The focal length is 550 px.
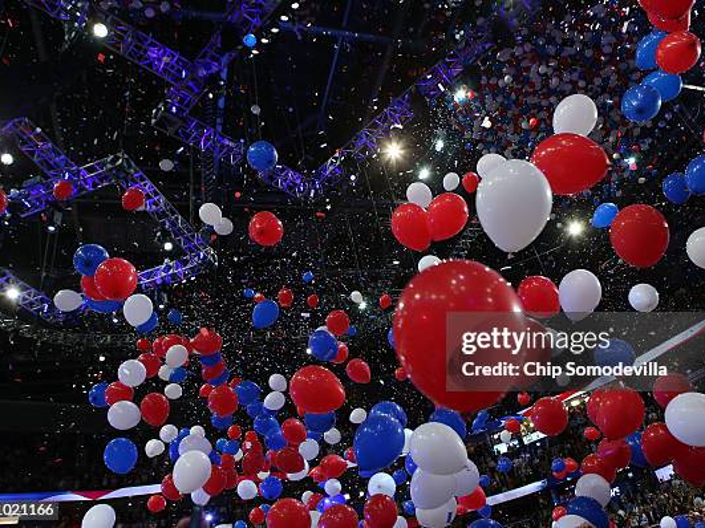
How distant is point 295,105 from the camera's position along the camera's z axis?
5938mm

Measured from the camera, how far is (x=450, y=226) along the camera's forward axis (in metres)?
3.44

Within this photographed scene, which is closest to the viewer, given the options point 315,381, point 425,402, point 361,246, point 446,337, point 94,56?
point 446,337

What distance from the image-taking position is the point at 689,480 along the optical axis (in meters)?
3.20

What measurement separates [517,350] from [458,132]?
13.5 ft

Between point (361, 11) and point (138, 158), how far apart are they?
313 centimetres

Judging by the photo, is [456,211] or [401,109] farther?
[401,109]

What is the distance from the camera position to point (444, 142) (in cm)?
609

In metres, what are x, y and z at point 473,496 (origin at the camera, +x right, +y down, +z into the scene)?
(0.91, 1.75, 4.09)

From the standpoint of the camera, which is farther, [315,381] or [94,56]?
[94,56]

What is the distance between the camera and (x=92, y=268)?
3918mm

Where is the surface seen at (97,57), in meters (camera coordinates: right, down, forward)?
(-2.01, -1.63, 4.42)

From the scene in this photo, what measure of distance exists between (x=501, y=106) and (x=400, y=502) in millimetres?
8270

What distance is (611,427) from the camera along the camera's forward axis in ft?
10.1

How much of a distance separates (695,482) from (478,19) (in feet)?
12.3

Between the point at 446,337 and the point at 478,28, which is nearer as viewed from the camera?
the point at 446,337

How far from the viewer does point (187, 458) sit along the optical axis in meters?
3.81

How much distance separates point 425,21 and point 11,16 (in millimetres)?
3473

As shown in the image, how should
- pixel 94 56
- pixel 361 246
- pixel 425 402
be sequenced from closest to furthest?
pixel 94 56
pixel 361 246
pixel 425 402

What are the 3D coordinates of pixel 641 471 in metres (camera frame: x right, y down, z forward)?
(5.33, 3.83, 9.91)

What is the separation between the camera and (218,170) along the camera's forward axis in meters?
5.90

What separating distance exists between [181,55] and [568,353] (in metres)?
7.97

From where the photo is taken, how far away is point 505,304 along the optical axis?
77.4 inches
